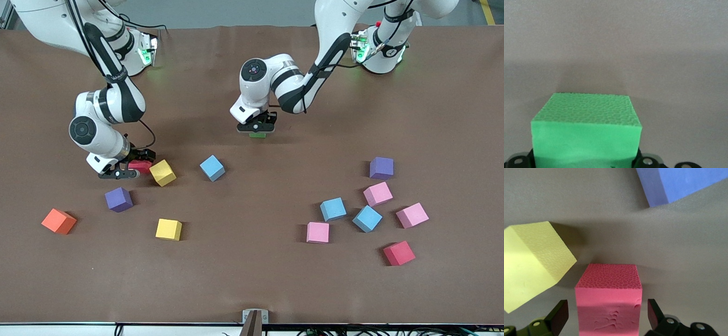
Prompt: The green block at 584,129 closer than 0.05 meters to the lens? Return a boolean.
Response: False

Prompt: what is distance of the surface at 545,7 to the camera
Answer in meters. Just the number.
Response: 0.149

Prompt: Along the viewing direction, how far away is the surface at 694,148, in meters? Just the number.
Response: 0.184

Prompt: Let me know whether the surface at 540,72 is farther from the camera than 0.34 meters. Return a boolean.
Response: False

Prompt: distance from the surface at 669,108 to the green block at 584,129, in meters? Just the number.
Response: 0.086

Prompt: Between the surface at 515,47 and the surface at 694,79, how far is it, in meters? Just the number.
Response: 0.142

Prompt: What's the z-distance of the surface at 703,16 from the camera, in meters? Just the number.
Response: 0.156

